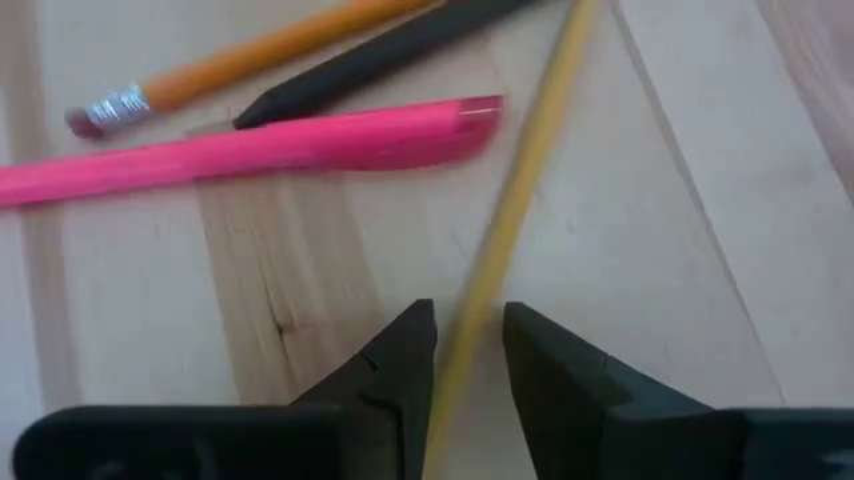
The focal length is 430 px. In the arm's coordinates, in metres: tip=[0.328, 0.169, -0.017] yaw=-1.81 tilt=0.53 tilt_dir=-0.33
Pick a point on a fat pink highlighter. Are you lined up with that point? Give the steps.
Fat pink highlighter: at (255, 150)
Going straight down, the gripper lands at: (469, 317)
Error right in the picture ≈ -0.053 m
Error up in the picture ≈ 0.040 m
Picture right, in the arm's axes = (cos(yaw), sin(yaw)) = (cos(-1.81), sin(-1.81)) = (-0.237, -0.972)
Picture up, in the arm's axes = (-sin(yaw), cos(yaw)) = (0.972, -0.237)
Move = error right × picture right + error up × picture up = -0.053 × (-0.237, -0.972) + 0.040 × (0.972, -0.237) = (0.051, 0.042) m
Target = tip + move = (0.328, 0.169) + (0.051, 0.042) = (0.379, 0.211) m
Distance to move = √(0.051² + 0.042²) = 0.066 m
Lined up (within 0.02 m)? 0.066 ≥ 0.02, so no
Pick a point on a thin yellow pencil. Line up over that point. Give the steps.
Thin yellow pencil: at (514, 220)
Going straight down, the gripper lands at: (469, 317)
Error right in the picture ≈ 0.012 m
Error up in the picture ≈ 0.024 m
Picture right, in the arm's axes = (cos(yaw), sin(yaw)) = (cos(-1.81), sin(-1.81)) = (-0.237, -0.972)
Picture up, in the arm's axes = (-sin(yaw), cos(yaw)) = (0.972, -0.237)
Move = error right × picture right + error up × picture up = 0.012 × (-0.237, -0.972) + 0.024 × (0.972, -0.237) = (0.020, -0.017) m
Target = tip + move = (0.328, 0.169) + (0.020, -0.017) = (0.348, 0.152) m
Distance to move = √(0.020² + (-0.017)²) = 0.026 m
Lined up before the move (within 0.02 m)? 0.026 ≥ 0.02, so no
